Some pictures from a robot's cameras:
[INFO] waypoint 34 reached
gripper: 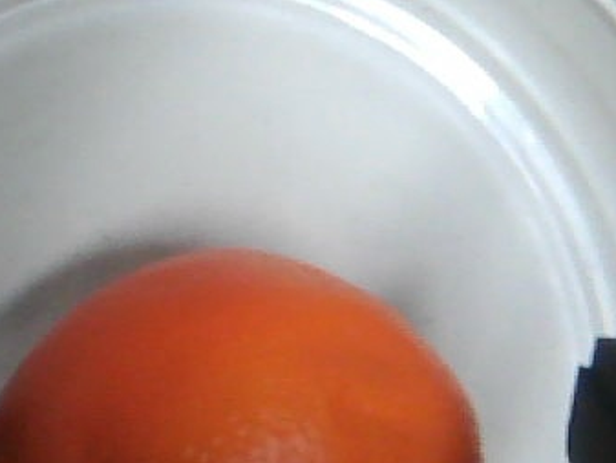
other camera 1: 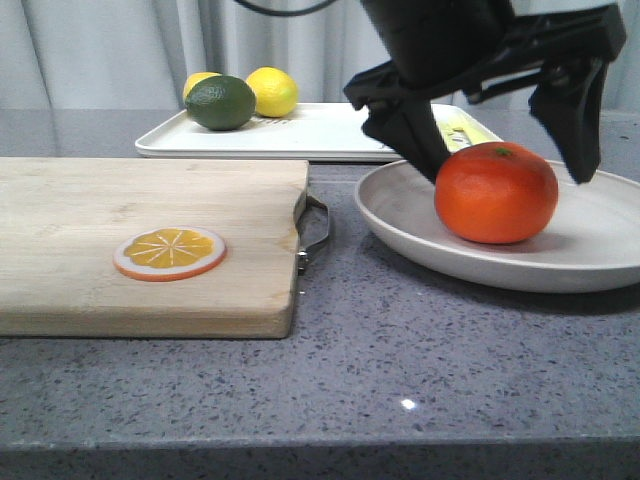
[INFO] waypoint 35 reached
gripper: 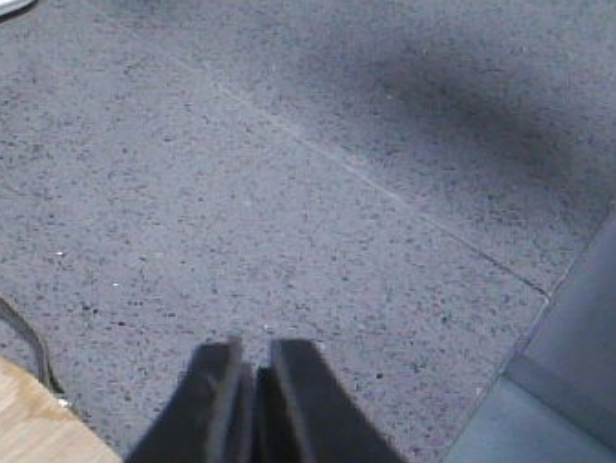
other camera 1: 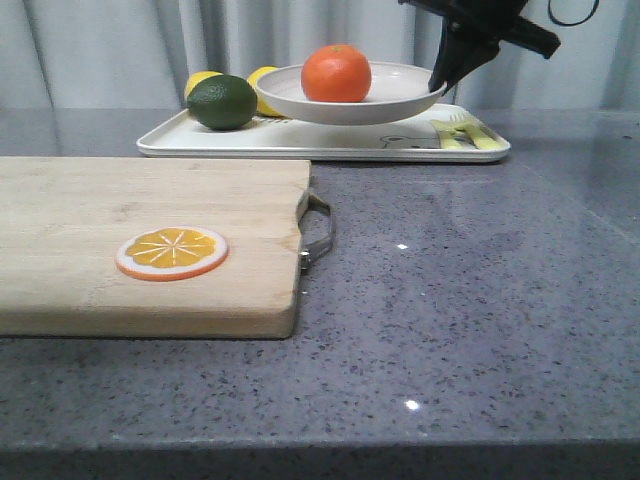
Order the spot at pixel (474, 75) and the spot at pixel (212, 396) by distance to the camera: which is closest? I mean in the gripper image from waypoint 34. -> the spot at pixel (212, 396)
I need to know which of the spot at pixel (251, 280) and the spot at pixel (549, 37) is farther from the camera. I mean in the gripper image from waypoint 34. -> the spot at pixel (549, 37)
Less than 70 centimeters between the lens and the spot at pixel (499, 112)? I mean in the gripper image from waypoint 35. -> yes
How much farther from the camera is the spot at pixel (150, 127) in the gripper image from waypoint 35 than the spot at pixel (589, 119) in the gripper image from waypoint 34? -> 29 centimeters
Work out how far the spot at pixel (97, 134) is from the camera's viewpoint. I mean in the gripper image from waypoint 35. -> 45 centimeters
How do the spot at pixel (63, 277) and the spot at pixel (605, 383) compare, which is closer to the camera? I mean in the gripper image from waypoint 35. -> the spot at pixel (63, 277)
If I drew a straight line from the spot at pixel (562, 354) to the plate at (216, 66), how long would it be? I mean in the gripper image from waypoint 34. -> 9 centimeters
